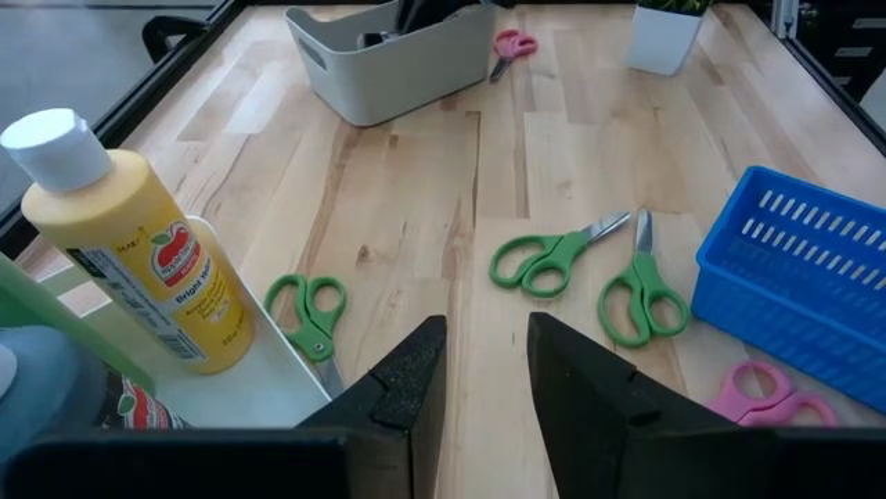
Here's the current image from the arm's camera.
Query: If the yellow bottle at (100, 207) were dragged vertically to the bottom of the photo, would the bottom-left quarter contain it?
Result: yes
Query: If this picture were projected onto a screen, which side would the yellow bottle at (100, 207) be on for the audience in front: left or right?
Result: left
